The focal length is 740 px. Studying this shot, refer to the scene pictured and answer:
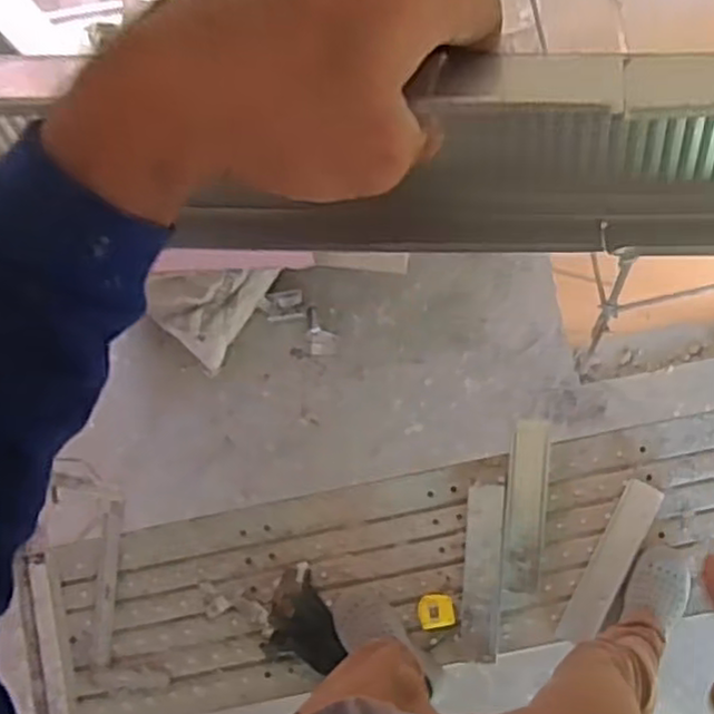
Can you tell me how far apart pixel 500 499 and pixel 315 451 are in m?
0.838

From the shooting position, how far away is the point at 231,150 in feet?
0.875

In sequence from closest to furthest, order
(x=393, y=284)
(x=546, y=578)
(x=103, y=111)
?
(x=103, y=111) < (x=546, y=578) < (x=393, y=284)

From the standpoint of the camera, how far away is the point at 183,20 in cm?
25.4

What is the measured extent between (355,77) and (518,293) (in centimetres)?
192.4

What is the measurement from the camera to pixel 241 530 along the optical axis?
1.609 m

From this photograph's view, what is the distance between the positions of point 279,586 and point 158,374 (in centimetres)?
93.6

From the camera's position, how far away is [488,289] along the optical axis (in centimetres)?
217.2

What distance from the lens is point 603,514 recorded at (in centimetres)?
139.7

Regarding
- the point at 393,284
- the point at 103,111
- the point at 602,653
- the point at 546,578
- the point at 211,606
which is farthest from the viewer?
the point at 393,284

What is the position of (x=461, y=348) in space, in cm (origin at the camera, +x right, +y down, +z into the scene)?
(31.9, -0.3, 217.5)

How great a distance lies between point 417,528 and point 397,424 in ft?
2.239

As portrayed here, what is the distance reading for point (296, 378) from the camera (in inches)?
87.79

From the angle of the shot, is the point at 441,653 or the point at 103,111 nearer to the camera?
the point at 103,111

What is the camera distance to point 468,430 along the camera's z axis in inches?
81.28

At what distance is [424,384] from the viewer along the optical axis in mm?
2120

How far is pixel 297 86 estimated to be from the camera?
10.42 inches

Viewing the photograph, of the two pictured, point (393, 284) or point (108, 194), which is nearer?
point (108, 194)

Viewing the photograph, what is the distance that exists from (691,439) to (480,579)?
524 mm

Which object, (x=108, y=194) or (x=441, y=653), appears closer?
(x=108, y=194)

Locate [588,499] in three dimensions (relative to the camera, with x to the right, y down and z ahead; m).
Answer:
(0.472, 0.294, 1.415)

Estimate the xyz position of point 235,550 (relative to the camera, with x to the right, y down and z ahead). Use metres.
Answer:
(-0.247, 0.429, 1.596)

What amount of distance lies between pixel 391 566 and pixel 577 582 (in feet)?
1.276
